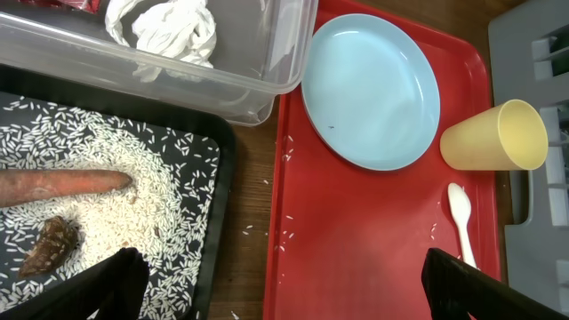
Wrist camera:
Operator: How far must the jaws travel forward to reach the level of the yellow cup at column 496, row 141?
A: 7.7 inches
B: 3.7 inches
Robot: A
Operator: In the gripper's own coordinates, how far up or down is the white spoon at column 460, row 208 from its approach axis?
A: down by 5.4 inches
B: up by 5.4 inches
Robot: A
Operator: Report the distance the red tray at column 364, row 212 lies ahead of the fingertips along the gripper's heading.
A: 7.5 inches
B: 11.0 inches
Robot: A
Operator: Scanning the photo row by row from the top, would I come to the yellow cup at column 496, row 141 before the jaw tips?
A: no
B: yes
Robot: B
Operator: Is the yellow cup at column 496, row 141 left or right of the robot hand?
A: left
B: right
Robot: B
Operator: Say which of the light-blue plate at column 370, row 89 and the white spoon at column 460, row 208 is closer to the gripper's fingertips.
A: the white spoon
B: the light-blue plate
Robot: B
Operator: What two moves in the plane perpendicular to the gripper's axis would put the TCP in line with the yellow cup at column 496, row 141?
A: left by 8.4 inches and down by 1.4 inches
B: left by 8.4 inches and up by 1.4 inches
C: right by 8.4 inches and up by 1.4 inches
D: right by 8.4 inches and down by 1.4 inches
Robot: D
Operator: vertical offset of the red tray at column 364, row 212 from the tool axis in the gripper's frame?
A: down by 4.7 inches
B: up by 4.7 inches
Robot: A
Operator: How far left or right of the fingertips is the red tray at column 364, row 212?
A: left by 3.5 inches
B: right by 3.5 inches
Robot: B
